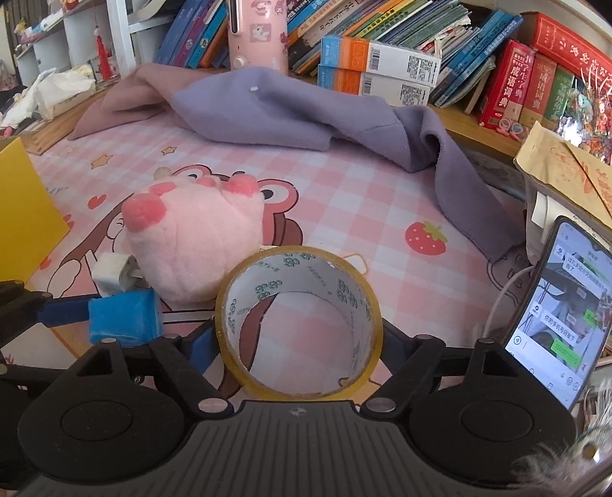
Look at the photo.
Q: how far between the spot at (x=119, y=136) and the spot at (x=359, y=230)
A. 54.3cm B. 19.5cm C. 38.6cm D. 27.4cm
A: C. 38.6cm
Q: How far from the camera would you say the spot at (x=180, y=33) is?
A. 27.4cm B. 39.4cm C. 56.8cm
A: B. 39.4cm
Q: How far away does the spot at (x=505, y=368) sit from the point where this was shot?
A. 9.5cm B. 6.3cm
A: B. 6.3cm
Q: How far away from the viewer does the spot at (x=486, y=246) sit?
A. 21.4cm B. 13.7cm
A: A. 21.4cm
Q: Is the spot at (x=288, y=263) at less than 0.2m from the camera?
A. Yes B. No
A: A. Yes
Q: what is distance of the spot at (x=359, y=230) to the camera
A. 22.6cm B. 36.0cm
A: A. 22.6cm
